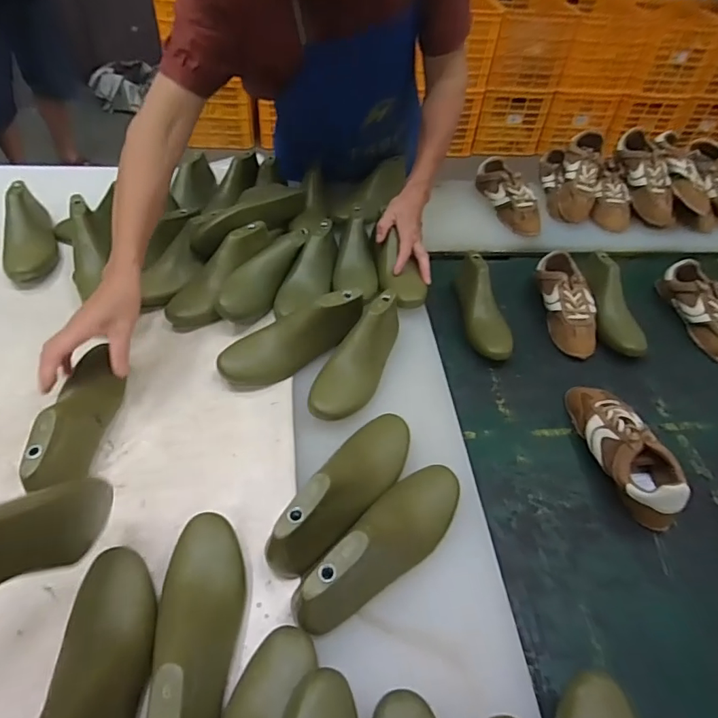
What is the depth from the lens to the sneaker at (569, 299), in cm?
90.1
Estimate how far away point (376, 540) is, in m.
0.480
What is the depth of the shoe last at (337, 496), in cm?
55.8
